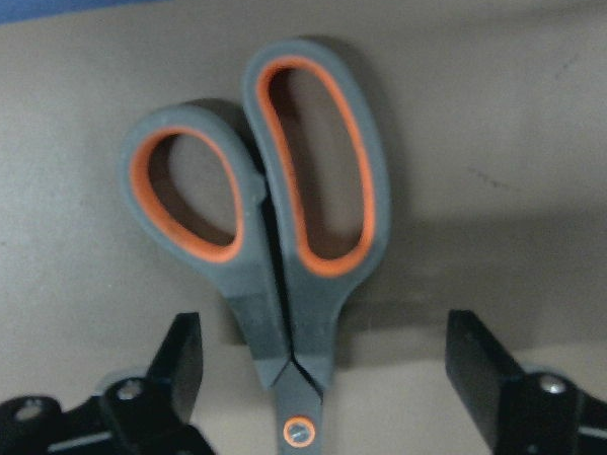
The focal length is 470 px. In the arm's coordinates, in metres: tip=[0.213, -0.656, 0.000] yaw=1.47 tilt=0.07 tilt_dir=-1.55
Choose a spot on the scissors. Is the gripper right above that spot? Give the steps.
Scissors: pixel (290, 343)
Where the gripper would land: (325, 325)
Offset right in the image ≈ -0.013 m
Offset up in the image ≈ -0.005 m
Image right, in the arm's axes = (cos(yaw), sin(yaw)) = (cos(1.47), sin(1.47)) = (0.101, 0.995)
Image up, in the arm's axes = (-sin(yaw), cos(yaw)) = (-0.995, 0.101)
Move = offset right × image right + offset up × image up = -0.013 × (0.101, 0.995) + (-0.005) × (-0.995, 0.101) = (0.004, -0.013) m
Goal = tip + move = (0.213, -0.656) + (0.004, -0.013) = (0.217, -0.669) m
Length of the move = √(0.004² + (-0.013)²) = 0.014 m
Lined up (within 0.02 m)? 0.014 < 0.02, so yes
